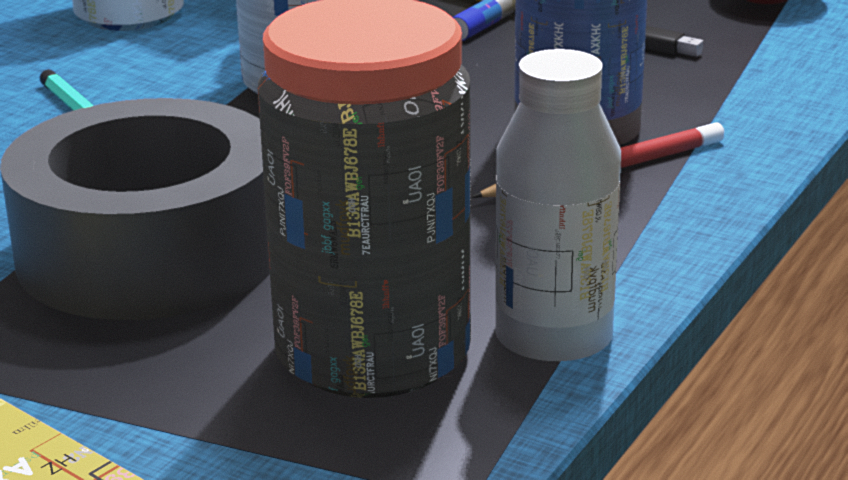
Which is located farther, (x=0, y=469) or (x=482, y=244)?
(x=482, y=244)

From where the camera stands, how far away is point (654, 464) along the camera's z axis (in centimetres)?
175.2

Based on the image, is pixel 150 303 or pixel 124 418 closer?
pixel 124 418

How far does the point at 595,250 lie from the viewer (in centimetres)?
62.5

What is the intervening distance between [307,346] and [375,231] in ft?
0.190

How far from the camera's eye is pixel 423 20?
0.594 meters

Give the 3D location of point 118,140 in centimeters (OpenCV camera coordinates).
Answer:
(-13.5, -4.4, 73.9)

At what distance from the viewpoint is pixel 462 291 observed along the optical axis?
620 millimetres

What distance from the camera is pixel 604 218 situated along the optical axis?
2.040 ft

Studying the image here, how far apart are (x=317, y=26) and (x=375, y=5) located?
29 millimetres

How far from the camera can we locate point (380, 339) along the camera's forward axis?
604mm

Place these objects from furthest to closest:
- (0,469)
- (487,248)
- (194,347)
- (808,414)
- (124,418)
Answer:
(808,414) > (487,248) > (194,347) > (124,418) > (0,469)

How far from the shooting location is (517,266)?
631 millimetres

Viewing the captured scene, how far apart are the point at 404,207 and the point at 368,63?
54mm

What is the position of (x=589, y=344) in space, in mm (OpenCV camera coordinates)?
(63, 40, 644)

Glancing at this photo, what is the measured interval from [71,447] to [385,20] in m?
0.183

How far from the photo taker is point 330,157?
572 millimetres
